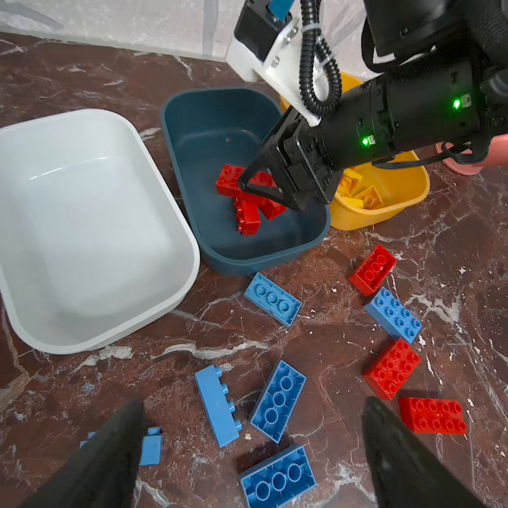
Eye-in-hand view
(1) how far is the yellow container at pixel (402, 186) away from the gripper tips
Solution: 43.4 centimetres
(2) how far is the red lego at pixel (396, 362) away from the gripper tips
Solution: 29.5 centimetres
